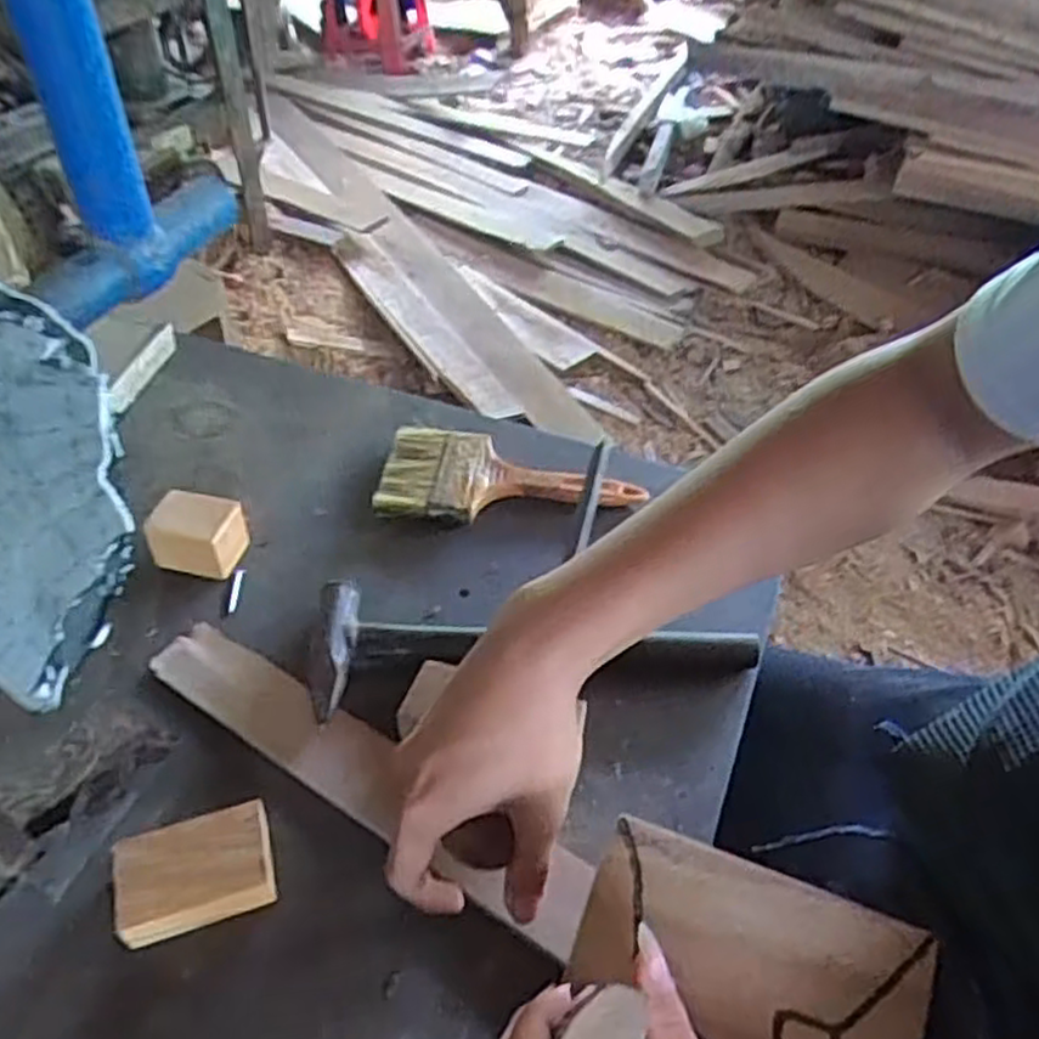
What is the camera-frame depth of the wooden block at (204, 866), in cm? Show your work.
Opposite edges: (112, 903), (272, 853)
True size parallel to the image plane ≈ 8.3 cm
Size in the image = √((272 - 112)² + (903 - 853)²) = 168 px
Focal length ≈ 880 px
Depth = focal length × true size / size in the image = 880 × 8.3 / 168 = 43.5 cm
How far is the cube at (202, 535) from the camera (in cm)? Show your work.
Opposite edges: (143, 533), (249, 533)
True size parallel to the image plane ≈ 7.1 cm
Size in the image = 249 - 143 = 106 px
Depth = focal length × true size / size in the image = 880 × 7.1 / 106 = 58.9 cm
